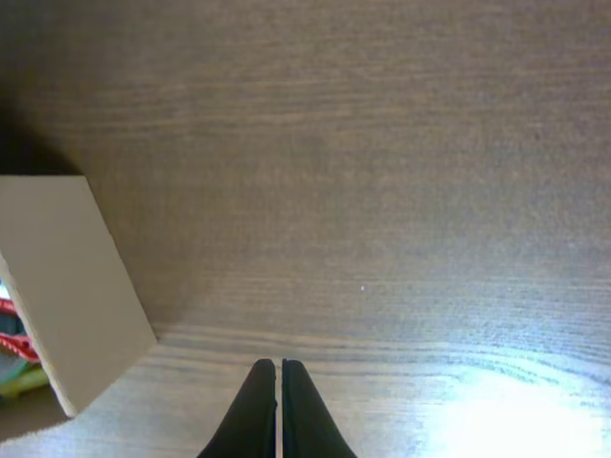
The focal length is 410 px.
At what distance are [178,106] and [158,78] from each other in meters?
0.024

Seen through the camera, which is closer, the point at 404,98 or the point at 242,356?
the point at 404,98

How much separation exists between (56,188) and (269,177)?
138 mm

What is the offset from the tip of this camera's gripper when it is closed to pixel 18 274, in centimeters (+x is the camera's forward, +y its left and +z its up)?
(10.7, 14.1, 1.1)

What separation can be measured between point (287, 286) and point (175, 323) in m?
0.089

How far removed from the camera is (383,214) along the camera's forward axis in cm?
27.7

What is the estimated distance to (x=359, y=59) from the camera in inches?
10.48

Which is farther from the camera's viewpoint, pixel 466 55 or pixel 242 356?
pixel 242 356

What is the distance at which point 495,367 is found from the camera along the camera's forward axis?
285mm

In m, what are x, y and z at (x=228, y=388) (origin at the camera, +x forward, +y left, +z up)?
(0.303, 0.057, -0.119)

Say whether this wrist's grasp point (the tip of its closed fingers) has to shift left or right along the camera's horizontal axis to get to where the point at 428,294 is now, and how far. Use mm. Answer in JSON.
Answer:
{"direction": "right", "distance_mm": 88}

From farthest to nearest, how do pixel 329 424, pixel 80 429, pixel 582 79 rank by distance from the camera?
1. pixel 80 429
2. pixel 582 79
3. pixel 329 424

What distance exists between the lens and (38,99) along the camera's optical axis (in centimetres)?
28.6

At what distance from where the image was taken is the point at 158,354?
0.999 ft

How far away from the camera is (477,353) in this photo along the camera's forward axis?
285 mm

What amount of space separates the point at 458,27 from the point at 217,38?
154 millimetres

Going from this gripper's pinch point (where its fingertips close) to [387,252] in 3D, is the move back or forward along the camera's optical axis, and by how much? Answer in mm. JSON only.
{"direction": "forward", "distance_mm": 186}

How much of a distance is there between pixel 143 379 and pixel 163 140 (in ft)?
0.594

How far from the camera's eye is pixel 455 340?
285mm

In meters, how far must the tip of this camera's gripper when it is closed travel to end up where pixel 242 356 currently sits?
0.216

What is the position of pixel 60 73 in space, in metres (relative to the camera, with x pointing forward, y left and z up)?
(0.283, 0.175, 0.112)

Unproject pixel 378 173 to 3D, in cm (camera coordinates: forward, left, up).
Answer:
(27.4, -4.8, 3.6)

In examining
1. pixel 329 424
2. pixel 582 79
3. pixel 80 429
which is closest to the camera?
pixel 329 424

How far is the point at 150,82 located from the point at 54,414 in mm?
218

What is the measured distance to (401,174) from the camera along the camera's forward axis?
0.896 feet

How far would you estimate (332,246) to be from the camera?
28.3 cm
